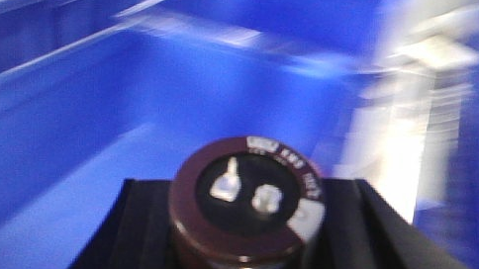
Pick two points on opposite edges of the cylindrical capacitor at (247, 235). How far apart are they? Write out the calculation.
Real span ≈ 2.4 cm
Edges: (174, 235), (316, 235)
Span in pixels = 316 - 174 = 142 px
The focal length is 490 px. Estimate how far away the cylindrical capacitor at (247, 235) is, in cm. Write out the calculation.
Depth = focal length · real span / span in pixels = 490 · 2.4 / 142 = 8.3 cm
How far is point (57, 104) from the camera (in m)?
0.471
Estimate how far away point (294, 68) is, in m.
0.566
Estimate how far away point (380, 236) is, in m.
0.088
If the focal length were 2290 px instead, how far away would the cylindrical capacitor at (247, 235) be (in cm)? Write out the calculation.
Depth = focal length · real span / span in pixels = 2290 · 2.4 / 142 = 38.7 cm
